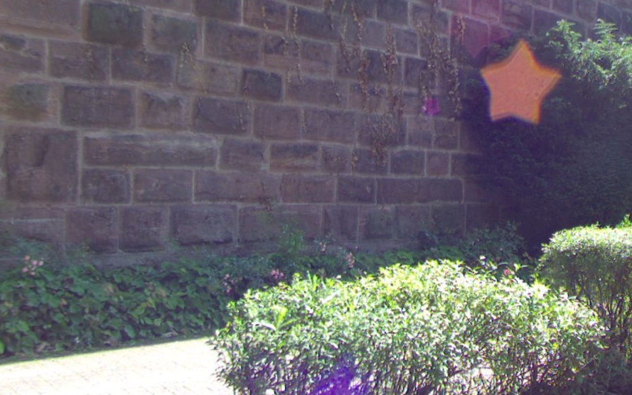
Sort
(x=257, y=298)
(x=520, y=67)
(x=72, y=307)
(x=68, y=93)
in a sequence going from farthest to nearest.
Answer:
(x=520, y=67), (x=68, y=93), (x=257, y=298), (x=72, y=307)

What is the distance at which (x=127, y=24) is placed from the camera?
7.22 metres

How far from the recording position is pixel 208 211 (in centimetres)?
791

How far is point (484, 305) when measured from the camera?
7.53 meters

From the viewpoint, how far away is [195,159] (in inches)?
308

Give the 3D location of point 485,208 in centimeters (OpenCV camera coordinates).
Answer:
(263, 16, 1075)

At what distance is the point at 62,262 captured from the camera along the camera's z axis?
6321mm

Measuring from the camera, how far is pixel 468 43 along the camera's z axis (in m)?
10.3

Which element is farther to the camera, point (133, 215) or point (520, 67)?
point (520, 67)

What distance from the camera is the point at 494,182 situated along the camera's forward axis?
10623 millimetres

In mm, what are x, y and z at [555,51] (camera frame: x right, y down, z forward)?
(3377, -1982, 9672)

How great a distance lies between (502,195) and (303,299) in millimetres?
5107

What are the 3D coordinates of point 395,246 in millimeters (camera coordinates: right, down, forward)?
(1108, 655, 9620)

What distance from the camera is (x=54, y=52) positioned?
22.7ft

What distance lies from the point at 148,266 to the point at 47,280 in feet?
5.02

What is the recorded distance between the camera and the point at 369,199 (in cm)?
935

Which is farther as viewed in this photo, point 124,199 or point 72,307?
point 124,199

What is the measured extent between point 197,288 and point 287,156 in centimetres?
246

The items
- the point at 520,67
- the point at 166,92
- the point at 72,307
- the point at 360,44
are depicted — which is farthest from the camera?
the point at 520,67

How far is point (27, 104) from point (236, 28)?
94.5 inches

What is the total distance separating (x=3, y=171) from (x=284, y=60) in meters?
3.30

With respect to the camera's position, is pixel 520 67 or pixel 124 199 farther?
pixel 520 67

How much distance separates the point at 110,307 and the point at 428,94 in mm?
5588
